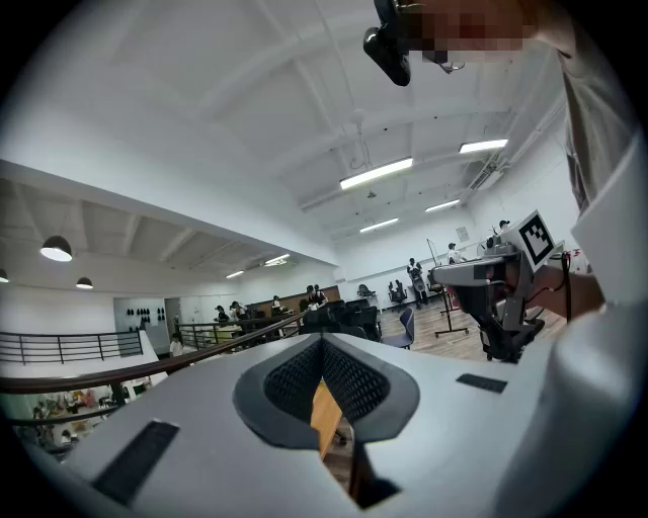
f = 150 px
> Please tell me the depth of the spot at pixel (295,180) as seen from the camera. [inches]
Roughly 118.6 in from the viewpoint.
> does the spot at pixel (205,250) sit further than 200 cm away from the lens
Yes.
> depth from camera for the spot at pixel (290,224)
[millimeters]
I'd say 2976 mm.
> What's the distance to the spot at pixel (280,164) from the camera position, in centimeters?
Estimated at 255.6 cm.
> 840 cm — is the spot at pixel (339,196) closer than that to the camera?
Yes.
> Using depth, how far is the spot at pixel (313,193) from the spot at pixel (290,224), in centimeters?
That's roughly 113.1 cm.
